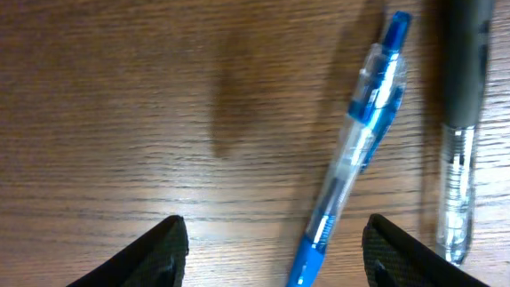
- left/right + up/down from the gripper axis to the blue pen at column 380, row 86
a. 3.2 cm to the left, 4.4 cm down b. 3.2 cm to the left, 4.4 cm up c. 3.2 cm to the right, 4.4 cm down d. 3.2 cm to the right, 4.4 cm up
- d.
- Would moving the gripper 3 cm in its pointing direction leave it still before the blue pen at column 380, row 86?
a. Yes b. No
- b.
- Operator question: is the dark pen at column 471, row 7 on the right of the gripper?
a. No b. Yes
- b.
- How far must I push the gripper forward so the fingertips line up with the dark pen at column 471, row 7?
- 1.2 cm
